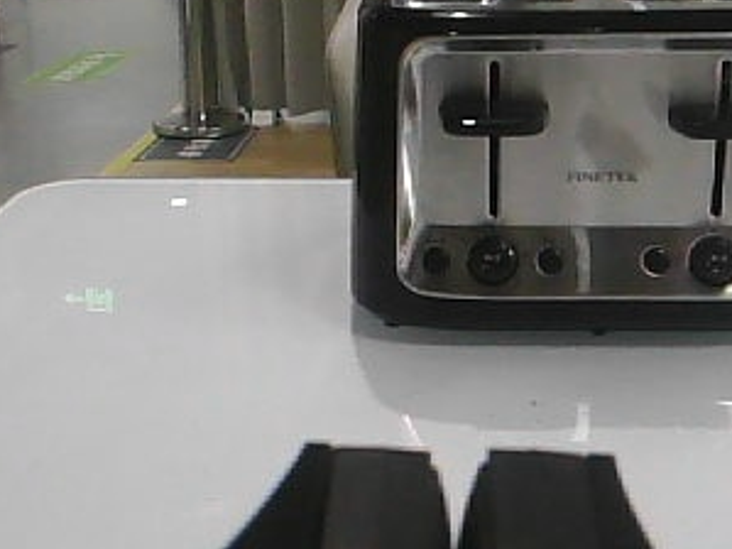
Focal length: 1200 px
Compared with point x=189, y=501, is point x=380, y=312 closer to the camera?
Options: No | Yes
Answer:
No
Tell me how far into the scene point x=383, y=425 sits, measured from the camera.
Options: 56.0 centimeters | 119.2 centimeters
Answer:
56.0 centimeters
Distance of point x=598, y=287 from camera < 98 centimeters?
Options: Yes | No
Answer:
Yes
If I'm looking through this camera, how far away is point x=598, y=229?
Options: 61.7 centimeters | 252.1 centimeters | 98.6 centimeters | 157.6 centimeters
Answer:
61.7 centimeters
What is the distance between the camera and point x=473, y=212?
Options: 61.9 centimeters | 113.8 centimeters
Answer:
61.9 centimeters
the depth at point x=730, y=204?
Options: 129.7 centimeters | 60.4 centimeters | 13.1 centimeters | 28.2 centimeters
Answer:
60.4 centimeters
